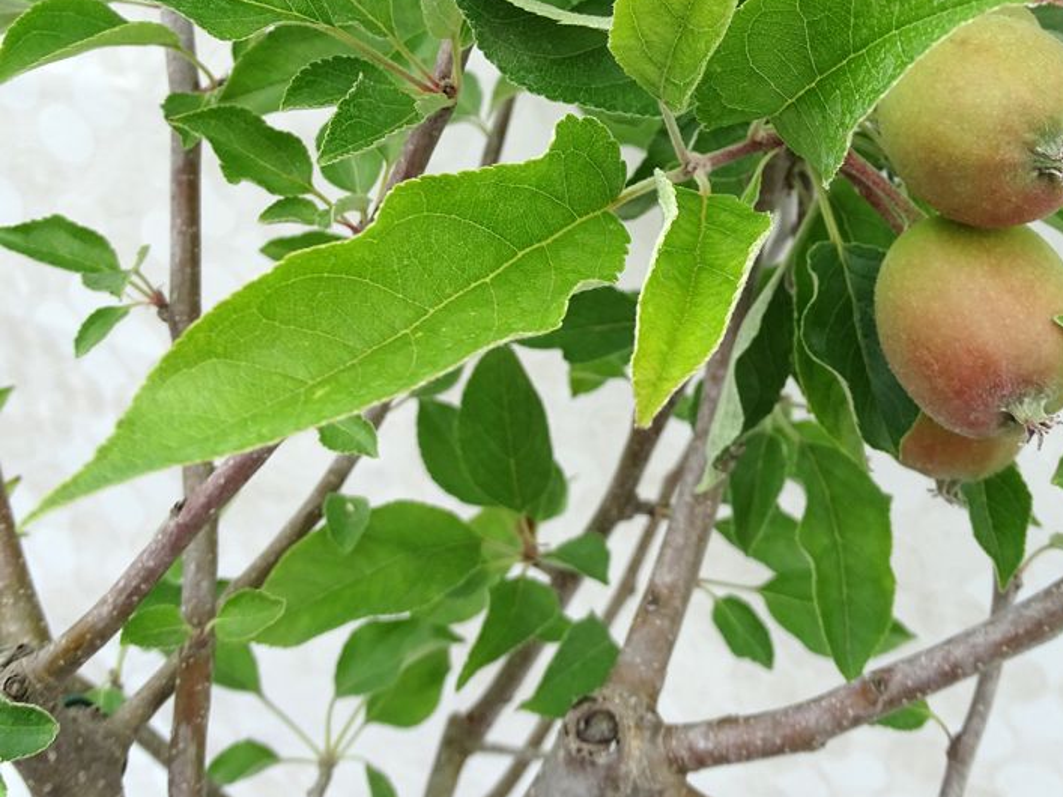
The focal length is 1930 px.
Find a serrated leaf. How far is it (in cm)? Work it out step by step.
Position in the image: (378, 307)
Edge pixels: (44, 506), (621, 176)
Span in the image = √((621 - 44)² + (506 - 176)²) = 665 px
Physical span ≈ 9.4 cm
Depth = focal length · physical span / span in the image = 1930 · 9.4 / 665 = 27.3 cm
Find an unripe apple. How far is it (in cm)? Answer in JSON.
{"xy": [993, 122], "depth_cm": 32.4}
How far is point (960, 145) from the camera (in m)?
0.328
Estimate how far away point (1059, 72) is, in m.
0.330
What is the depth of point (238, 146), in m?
0.409
